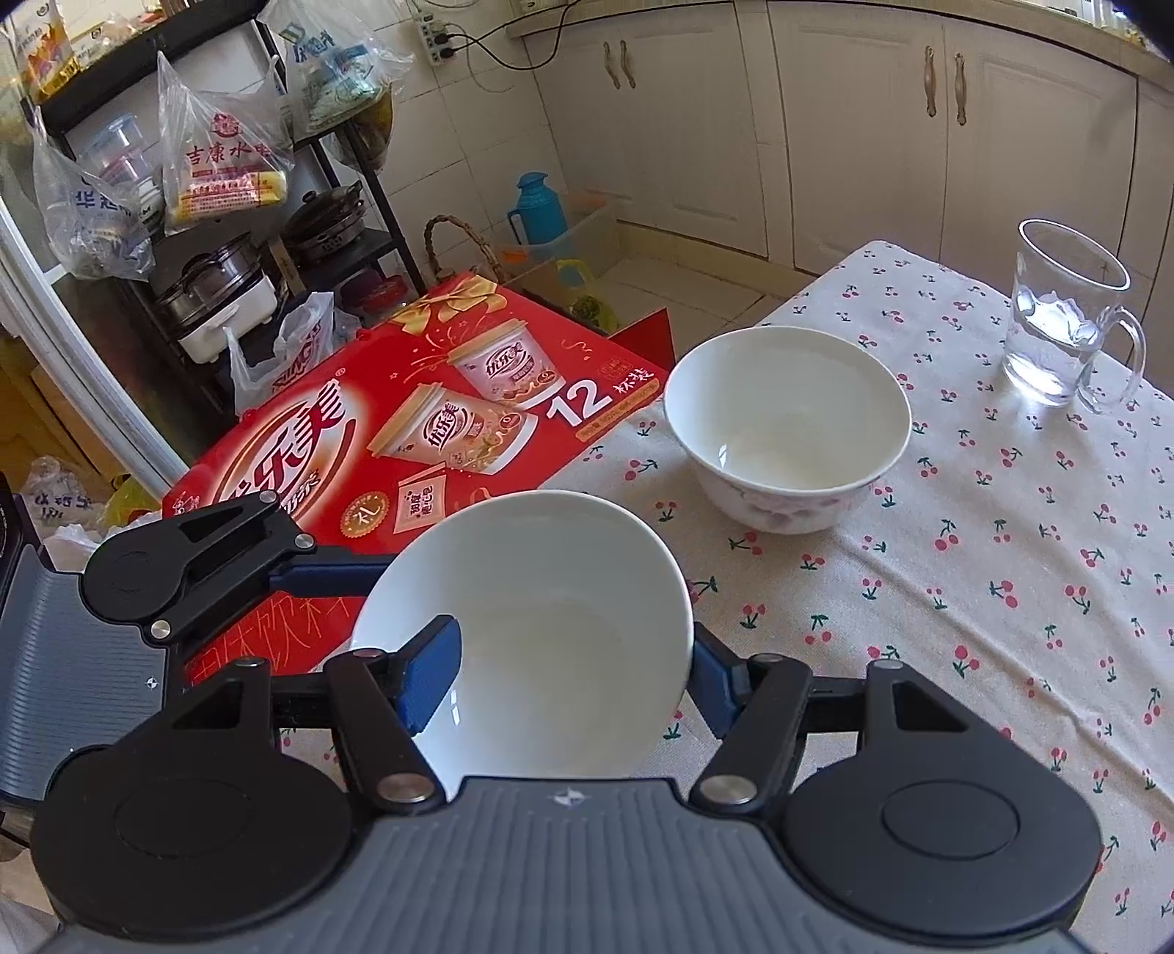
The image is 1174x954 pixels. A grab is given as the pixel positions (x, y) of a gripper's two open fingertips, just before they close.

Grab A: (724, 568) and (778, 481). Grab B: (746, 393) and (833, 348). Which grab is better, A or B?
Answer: A

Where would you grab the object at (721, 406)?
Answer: [[652, 489], [726, 464]]

